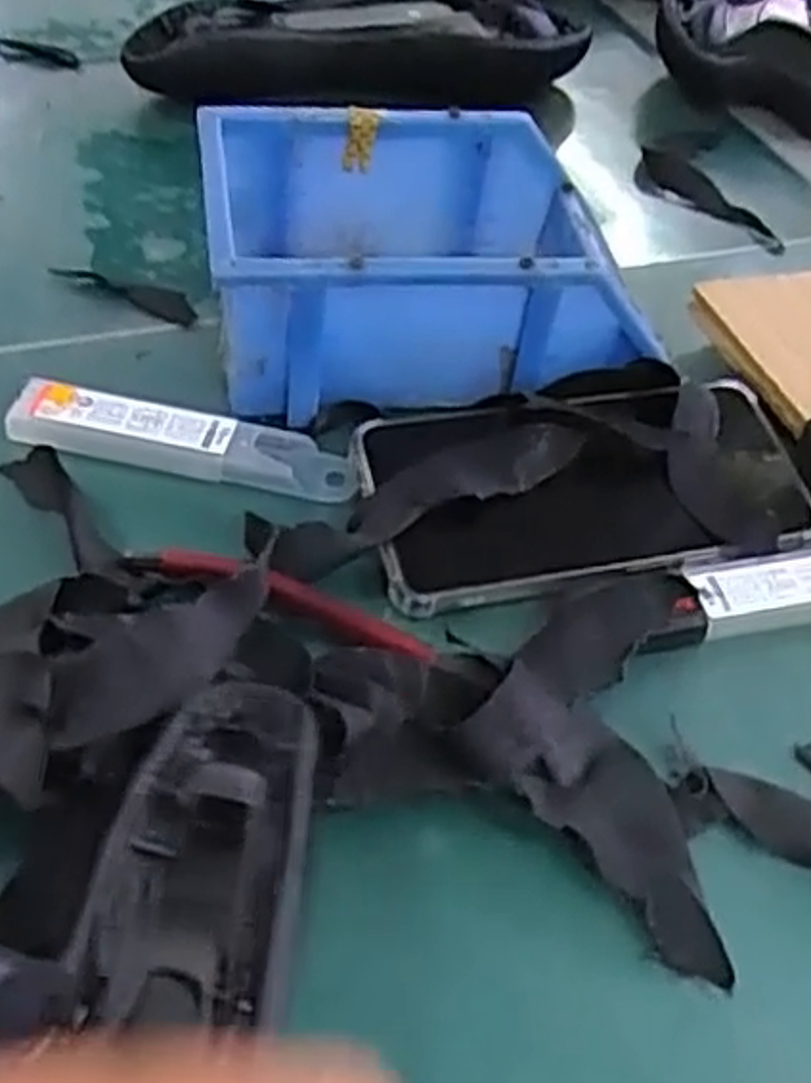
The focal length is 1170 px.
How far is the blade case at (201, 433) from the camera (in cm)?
43.5
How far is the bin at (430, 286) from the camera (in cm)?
48.1
